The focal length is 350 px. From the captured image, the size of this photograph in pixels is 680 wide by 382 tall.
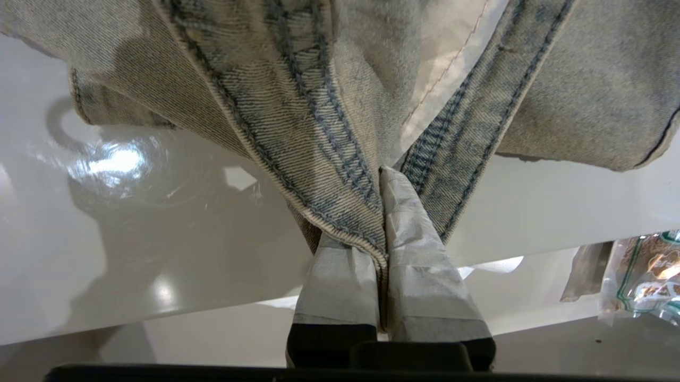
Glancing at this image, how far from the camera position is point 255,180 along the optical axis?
0.510ft

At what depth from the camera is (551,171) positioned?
17.1 cm

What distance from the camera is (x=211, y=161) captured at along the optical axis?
15.1 cm

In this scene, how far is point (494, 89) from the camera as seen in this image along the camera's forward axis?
139 millimetres

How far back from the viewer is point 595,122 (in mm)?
150

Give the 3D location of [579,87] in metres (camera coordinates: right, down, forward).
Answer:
(0.100, -0.046, 0.145)

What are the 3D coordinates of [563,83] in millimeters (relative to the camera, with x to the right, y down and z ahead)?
(93, -47, 143)

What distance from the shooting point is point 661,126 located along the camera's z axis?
0.510ft

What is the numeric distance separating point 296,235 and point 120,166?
0.08m

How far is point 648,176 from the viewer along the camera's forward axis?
182mm

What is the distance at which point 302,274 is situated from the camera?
167mm

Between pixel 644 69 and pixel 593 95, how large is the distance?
28mm

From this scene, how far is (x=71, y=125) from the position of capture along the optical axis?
0.459 ft

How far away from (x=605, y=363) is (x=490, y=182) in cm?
45.7

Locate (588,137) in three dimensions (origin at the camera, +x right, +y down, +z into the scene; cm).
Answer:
(11.0, -2.6, 15.3)

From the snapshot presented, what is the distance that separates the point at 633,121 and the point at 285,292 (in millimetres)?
177

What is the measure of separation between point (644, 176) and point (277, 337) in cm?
40.3
